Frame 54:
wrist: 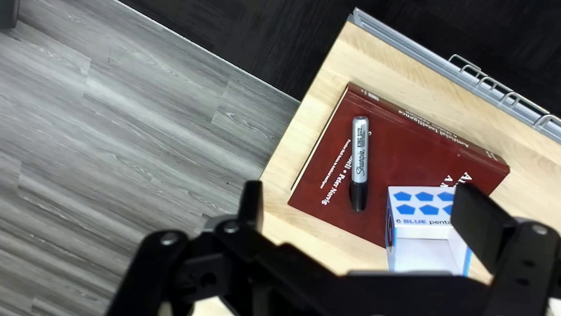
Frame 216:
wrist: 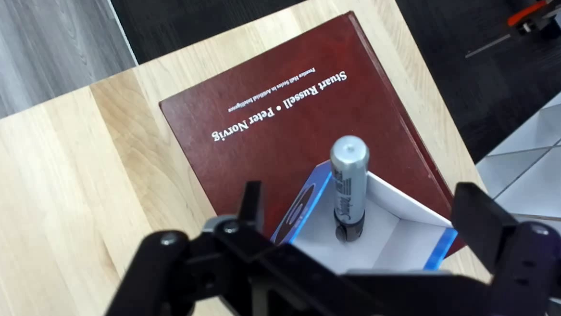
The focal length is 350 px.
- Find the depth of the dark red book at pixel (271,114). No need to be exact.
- 1 foot
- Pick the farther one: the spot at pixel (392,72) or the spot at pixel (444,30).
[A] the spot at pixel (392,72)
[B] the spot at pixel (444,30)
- B
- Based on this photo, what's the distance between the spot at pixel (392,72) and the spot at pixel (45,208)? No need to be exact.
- 1 foot
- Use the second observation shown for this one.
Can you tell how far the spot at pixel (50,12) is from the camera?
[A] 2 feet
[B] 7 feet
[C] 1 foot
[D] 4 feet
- D
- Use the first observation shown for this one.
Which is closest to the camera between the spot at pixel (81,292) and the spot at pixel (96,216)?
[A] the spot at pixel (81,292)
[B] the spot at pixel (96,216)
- B
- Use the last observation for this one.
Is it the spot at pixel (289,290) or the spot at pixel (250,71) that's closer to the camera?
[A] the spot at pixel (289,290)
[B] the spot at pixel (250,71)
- A
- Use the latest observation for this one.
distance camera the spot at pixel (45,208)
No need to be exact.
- 1 foot
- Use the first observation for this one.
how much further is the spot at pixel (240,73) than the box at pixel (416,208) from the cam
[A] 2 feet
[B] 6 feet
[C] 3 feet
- C
